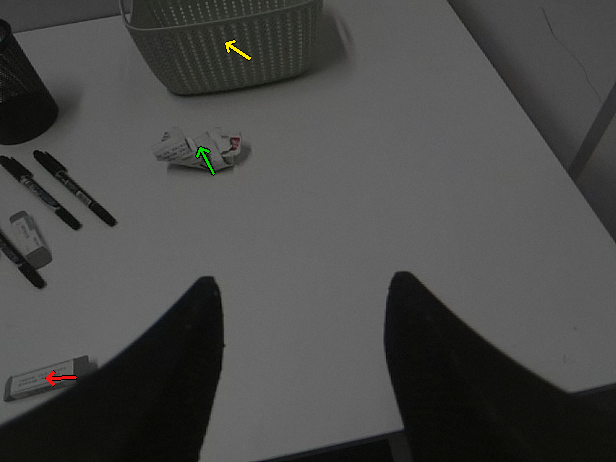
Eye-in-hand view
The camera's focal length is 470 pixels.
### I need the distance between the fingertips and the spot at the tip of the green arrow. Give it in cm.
It measures 33.7 cm.

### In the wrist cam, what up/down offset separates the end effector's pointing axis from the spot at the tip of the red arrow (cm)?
That's 16.4 cm down, gripper frame.

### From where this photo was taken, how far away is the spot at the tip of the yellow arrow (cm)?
About 45.5 cm.

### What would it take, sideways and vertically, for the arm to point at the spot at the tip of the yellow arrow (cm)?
Jog 6.8 cm left and 3.3 cm up.

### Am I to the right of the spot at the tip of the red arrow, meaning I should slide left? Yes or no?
yes

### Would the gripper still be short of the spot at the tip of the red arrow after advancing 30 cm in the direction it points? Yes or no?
no

